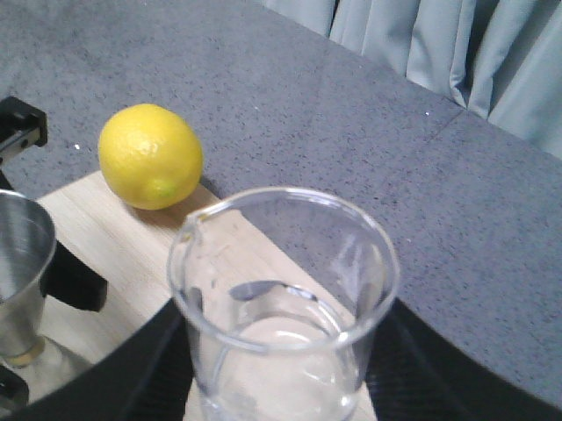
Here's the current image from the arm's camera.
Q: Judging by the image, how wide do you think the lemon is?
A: 0.062 m
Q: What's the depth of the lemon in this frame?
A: 0.258 m
